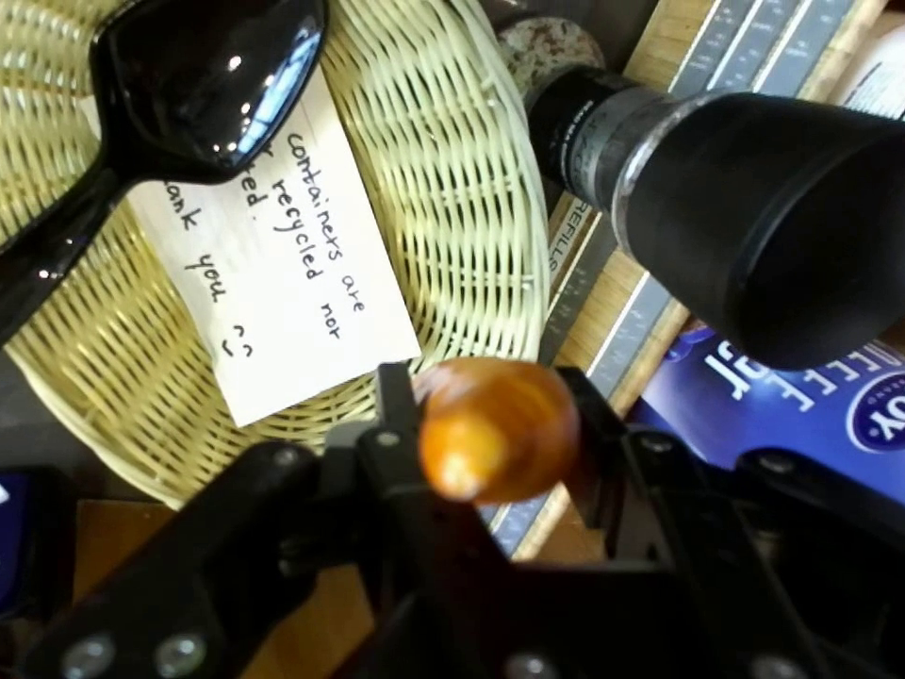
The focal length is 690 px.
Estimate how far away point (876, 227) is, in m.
0.15
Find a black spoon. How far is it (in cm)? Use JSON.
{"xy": [170, 103], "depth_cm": 20.9}
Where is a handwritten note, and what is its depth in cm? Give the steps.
Location: (320, 284)
Endpoints: (176, 289), (372, 209)
Size in the image = √((372 − 176)² + (289 − 209)²) = 212 px
Real size ≈ 8.0 cm
Distance from the camera = focal length × real size / size in the image = 690 × 8.0 / 212 = 26.0 cm
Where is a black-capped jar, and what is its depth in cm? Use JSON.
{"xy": [755, 207], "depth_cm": 14.5}
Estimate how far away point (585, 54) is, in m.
0.24
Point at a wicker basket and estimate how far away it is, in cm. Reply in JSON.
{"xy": [458, 199], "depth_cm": 24.2}
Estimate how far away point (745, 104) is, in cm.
16.5
